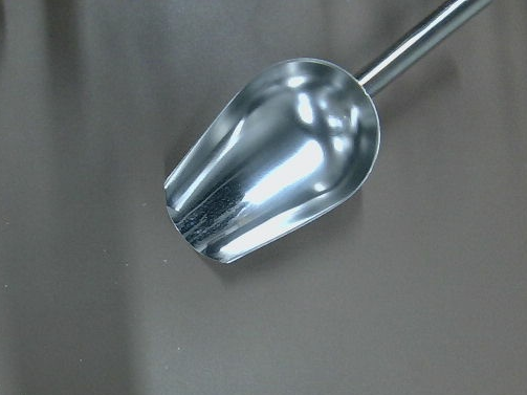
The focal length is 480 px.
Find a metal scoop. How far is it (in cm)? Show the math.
Position in the image: (286, 153)
Edge pixels: (281, 62), (375, 156)
Apparent span = √((375 − 281)² + (156 − 62)²) = 133 px
Actual span ≈ 8.3 cm
Depth = focal length × actual span ÷ apparent span = 480 × 8.3 ÷ 133 = 30.0 cm
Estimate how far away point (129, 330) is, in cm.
34.4
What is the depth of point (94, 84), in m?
0.343
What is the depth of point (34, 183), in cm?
34.4
